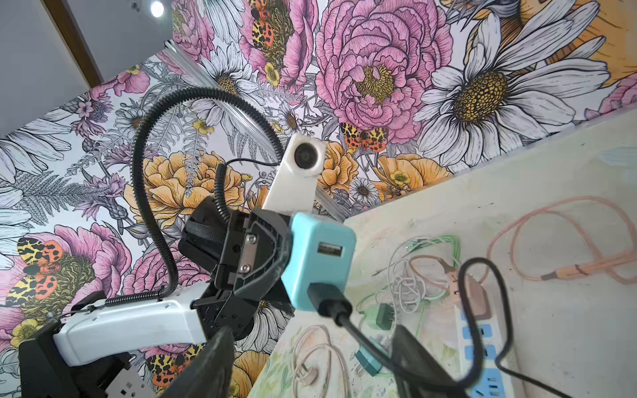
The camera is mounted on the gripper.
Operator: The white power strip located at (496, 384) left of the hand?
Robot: No
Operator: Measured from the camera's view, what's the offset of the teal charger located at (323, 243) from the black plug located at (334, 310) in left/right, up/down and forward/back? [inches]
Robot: left by 0.1; up by 0.8; forward by 0.7
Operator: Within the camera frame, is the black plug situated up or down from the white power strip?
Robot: up
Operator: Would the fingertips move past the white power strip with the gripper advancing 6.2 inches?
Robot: Yes
